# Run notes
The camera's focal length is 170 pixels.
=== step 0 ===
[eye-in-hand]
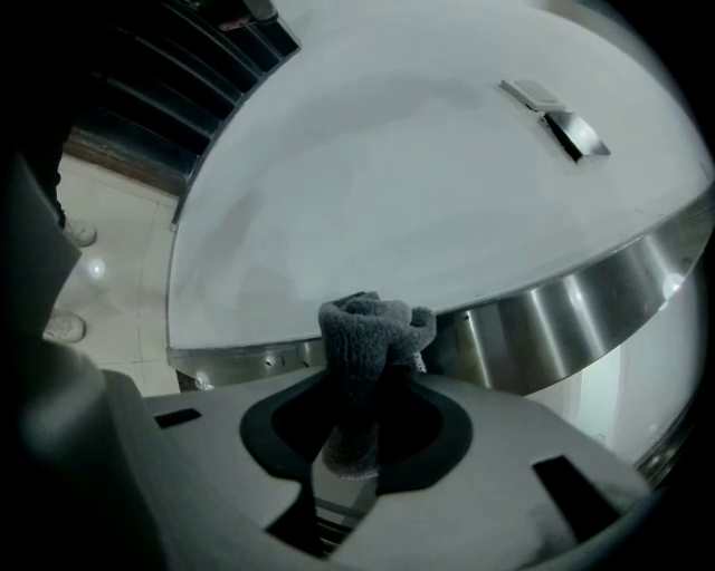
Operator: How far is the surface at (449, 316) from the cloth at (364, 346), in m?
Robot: about 0.087 m
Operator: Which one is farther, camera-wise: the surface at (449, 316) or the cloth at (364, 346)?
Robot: the surface at (449, 316)
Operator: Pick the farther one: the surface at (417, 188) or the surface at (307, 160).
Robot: the surface at (307, 160)
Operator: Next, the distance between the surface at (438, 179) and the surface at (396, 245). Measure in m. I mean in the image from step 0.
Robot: about 0.085 m
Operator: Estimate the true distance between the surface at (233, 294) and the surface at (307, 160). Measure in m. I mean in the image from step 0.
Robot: about 0.279 m
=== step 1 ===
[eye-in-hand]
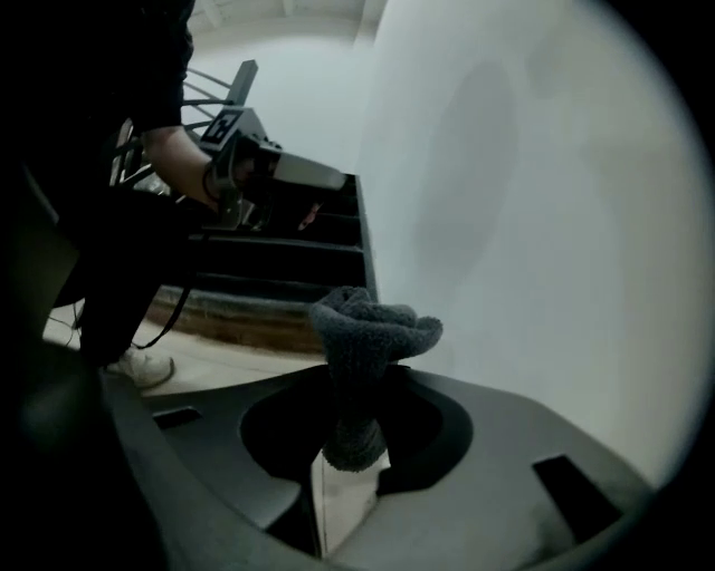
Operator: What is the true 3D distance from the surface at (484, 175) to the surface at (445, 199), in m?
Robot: about 0.083 m
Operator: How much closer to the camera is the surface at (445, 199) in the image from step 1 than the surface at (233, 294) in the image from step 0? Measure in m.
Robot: 0.041 m
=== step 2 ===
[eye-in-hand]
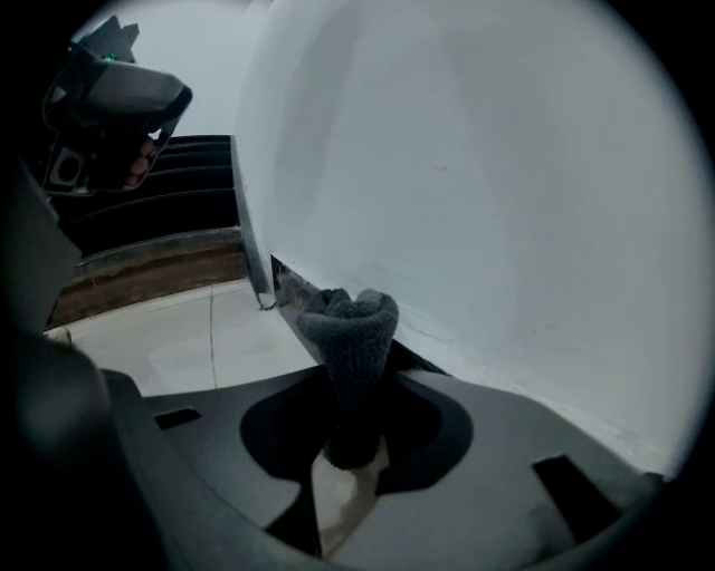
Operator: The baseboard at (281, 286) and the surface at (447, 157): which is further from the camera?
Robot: the baseboard at (281, 286)
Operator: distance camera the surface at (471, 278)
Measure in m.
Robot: about 0.081 m
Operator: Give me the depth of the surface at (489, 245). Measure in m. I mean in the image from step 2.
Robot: about 0.071 m
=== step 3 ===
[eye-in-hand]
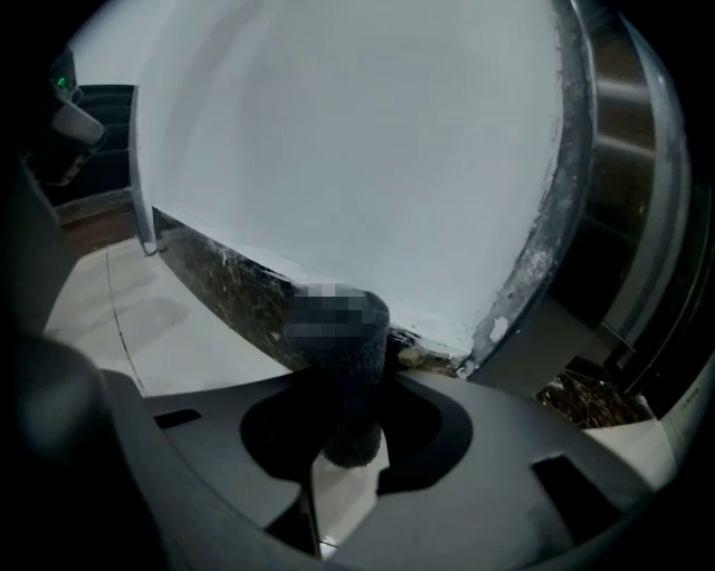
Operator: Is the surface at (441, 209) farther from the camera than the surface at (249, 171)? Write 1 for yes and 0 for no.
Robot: 0
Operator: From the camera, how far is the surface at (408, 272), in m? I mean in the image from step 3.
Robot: about 0.110 m
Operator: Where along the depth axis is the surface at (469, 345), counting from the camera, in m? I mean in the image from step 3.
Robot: about 0.106 m
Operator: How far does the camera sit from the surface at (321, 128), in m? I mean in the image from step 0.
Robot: about 0.234 m
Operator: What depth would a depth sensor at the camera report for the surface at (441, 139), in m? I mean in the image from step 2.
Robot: about 0.073 m
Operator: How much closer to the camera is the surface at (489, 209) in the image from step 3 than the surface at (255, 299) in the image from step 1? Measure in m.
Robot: 0.357 m
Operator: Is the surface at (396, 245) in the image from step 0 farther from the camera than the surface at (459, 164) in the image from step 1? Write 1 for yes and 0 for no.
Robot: 0
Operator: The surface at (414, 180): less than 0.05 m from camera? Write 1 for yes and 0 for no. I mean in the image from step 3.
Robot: 0
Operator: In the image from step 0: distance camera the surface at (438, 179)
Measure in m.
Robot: about 0.153 m
